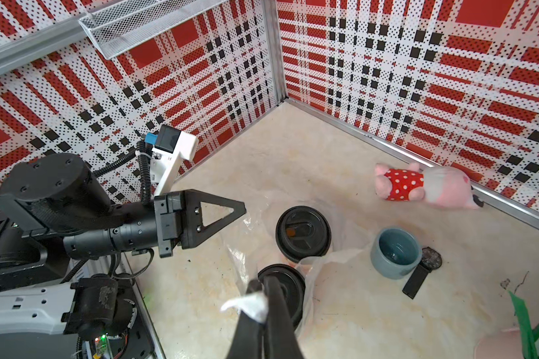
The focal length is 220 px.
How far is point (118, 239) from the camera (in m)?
0.26
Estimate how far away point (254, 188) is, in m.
0.65
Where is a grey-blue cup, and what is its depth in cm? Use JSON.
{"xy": [396, 251], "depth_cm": 46.4}
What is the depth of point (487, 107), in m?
0.46
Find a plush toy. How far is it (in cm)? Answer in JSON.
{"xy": [440, 186], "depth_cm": 46.3}
